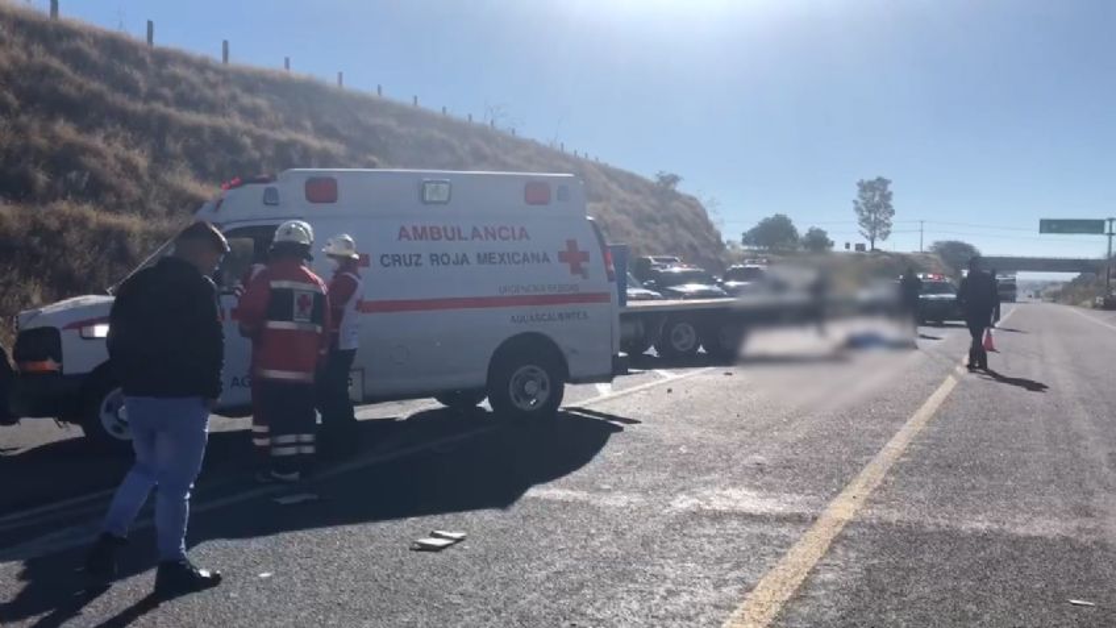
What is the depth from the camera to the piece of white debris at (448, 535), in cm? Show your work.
Opposite edges: (429, 533), (467, 536)
Physical size parallel to the image plane ~ 23.1 cm
Size in the image = sqrt((467 - 429)**2 + (536 - 533)**2) = 38 px
Focal length ~ 1270 px
Depth = focal length * physical size / size in the image = 1270 * 23.1 / 38 = 772.0 cm
